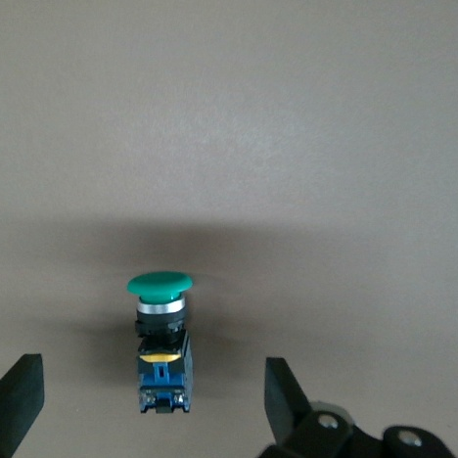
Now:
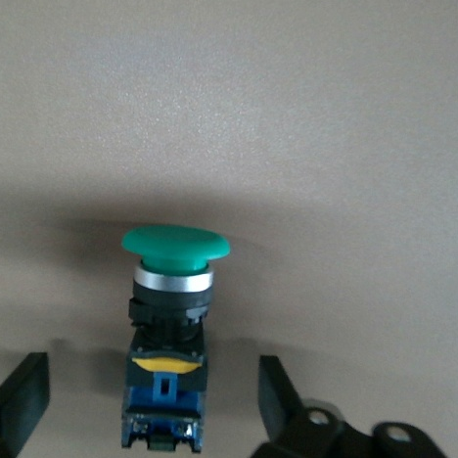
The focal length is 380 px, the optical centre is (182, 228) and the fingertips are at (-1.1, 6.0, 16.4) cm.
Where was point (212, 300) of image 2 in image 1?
[187, 315]
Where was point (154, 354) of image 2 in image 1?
[151, 352]
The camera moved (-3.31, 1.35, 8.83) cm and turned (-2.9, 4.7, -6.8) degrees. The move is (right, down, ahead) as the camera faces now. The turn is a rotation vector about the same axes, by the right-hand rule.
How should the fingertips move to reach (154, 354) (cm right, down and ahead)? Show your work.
Same point in image 1: (151, 352)
Lens distortion: small
Without the rotation = (151, 352) rotated by (2.9, -4.7, 6.8) degrees = (107, 326)
Disparity in x = 107 − 154 = -47 px
Pixels from centre = 107 − 182 = -75 px
Depth = (focal length × move right − pixels from centre × move ahead) ÷ disparity = (380 × (-3.31) − (-75) × 8.83) ÷ (-47) = (-1257.8 − (-662.25)) ÷ (-47) = -595.55 ÷ (-47) = 12.7 cm
Right of the camera = (x − centre x) × depth ÷ focal length = (154 − 182) × 12.7 ÷ 380 = -0.9 cm
Down from the camera = (y − centre y) × depth ÷ focal length = (354 − 228) × 12.7 ÷ 380 = 4.2 cm
Offset = (right, down, depth) − fingertips = (-0.9, 4.2, 12.7) − (-1.1, 6.0, 16.4) = (0.2, -1.8, -3.7) cm
If I closed now, would that point be between the fingertips? no
